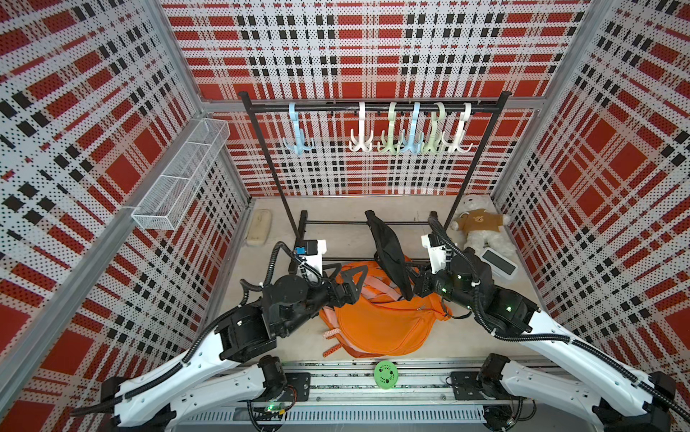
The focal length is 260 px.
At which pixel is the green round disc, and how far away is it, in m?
(386, 373), 0.733 m
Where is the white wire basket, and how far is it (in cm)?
(164, 205), 69.5 cm
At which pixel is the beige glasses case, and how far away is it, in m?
(261, 220), 1.100 m
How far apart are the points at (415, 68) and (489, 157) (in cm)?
51.1
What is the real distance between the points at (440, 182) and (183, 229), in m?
1.045
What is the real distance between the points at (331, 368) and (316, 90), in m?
0.899
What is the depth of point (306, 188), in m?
1.263
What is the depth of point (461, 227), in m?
1.070
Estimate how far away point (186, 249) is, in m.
0.852
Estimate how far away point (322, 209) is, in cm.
118.8
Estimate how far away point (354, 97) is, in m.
0.918
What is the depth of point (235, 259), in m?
1.046
